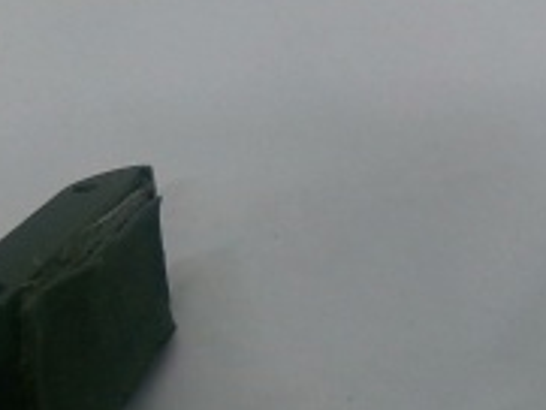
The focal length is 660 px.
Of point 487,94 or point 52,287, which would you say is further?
point 487,94

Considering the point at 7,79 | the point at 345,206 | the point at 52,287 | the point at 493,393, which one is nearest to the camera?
the point at 52,287

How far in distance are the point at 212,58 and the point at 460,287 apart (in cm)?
7.2

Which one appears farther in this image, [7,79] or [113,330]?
[7,79]

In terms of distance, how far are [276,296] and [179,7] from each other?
0.252ft

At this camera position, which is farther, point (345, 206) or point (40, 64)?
point (40, 64)

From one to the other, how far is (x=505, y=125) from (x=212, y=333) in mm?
68

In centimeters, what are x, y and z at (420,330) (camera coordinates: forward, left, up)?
(10.3, -2.4, -2.0)

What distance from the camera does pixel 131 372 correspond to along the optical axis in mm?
88

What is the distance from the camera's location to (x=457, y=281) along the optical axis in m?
0.11

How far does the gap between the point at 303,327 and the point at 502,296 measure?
33 mm

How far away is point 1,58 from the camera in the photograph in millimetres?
149

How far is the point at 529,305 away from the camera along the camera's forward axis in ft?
0.34

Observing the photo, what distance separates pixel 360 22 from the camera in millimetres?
145

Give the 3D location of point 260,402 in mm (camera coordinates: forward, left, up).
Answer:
(100, 1, -30)

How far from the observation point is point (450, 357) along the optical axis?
100 mm

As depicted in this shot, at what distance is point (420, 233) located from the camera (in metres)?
0.11

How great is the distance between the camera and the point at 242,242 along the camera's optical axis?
116mm

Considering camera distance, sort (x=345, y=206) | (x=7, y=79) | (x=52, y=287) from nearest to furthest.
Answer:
(x=52, y=287), (x=345, y=206), (x=7, y=79)

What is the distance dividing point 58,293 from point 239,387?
4.0cm

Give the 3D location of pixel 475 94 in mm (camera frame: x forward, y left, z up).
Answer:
(130, -42, 23)

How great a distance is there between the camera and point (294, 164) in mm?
125

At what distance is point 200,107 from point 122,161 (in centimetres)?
1.9
